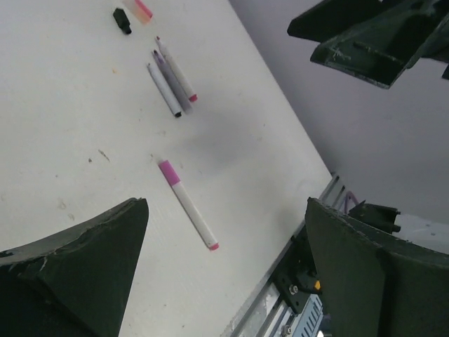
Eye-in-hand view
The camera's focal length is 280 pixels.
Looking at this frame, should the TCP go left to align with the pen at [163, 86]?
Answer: Yes
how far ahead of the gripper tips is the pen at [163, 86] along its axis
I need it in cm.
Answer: 25.3
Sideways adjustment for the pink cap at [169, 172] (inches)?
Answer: 2.7 to the left
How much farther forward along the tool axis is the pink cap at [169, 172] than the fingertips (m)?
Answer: 0.127
